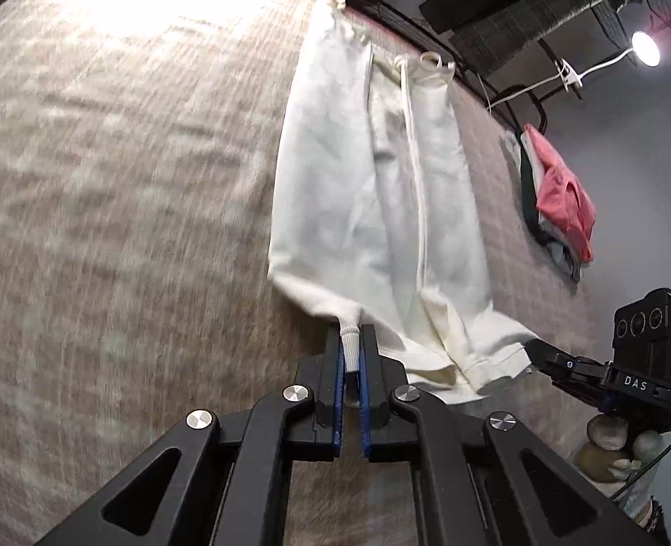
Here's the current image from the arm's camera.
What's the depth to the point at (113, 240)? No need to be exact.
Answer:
13 centimeters
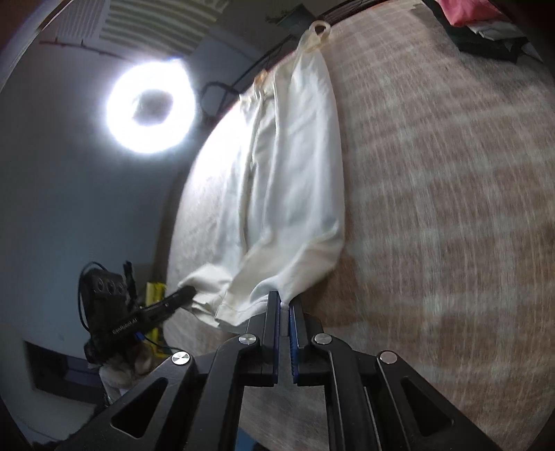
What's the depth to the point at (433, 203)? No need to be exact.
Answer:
10 centimeters
